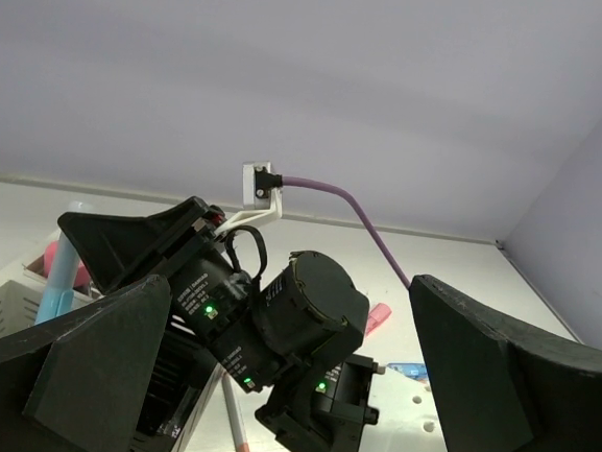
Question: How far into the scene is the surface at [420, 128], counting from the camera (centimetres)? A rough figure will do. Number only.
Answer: 80

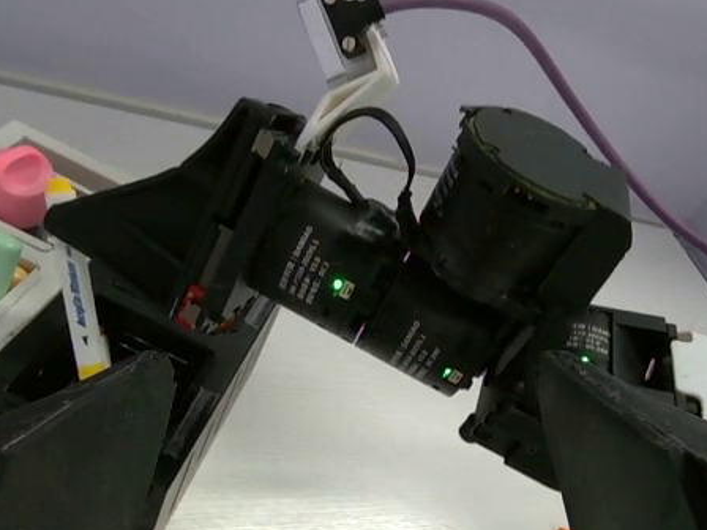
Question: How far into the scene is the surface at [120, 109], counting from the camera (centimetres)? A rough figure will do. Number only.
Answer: 71

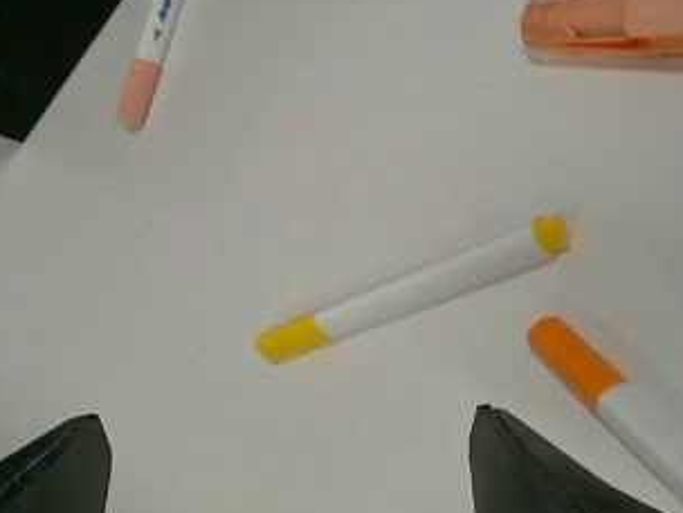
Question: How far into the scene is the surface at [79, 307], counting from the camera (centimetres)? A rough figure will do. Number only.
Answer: 42

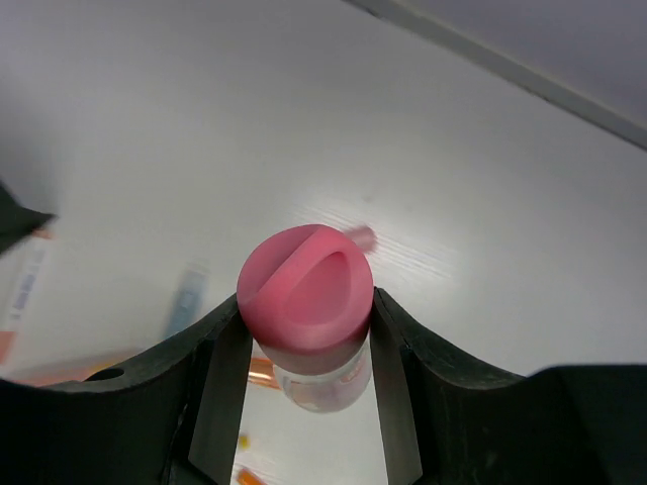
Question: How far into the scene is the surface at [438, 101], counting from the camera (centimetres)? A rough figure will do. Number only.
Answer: 44

